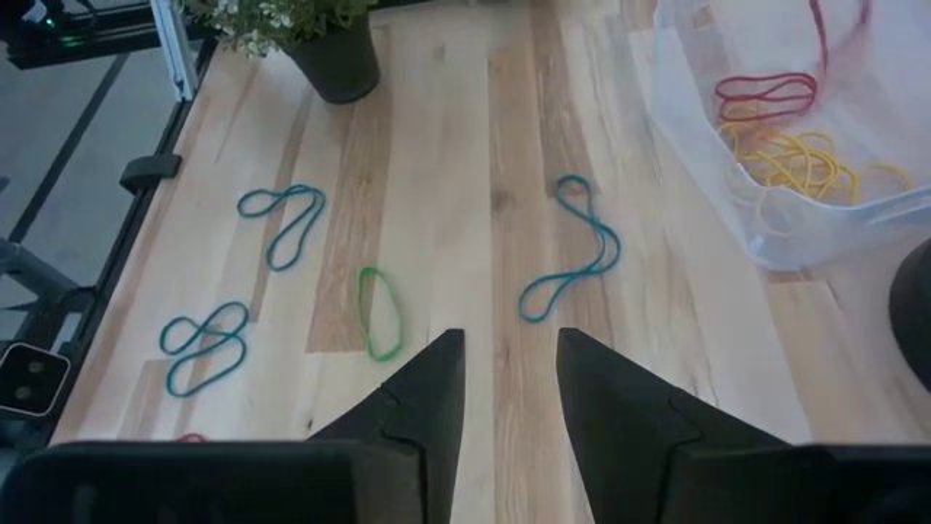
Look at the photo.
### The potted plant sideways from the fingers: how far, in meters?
Left: 0.133 meters.

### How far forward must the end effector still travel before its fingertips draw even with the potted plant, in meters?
~0.313 meters.

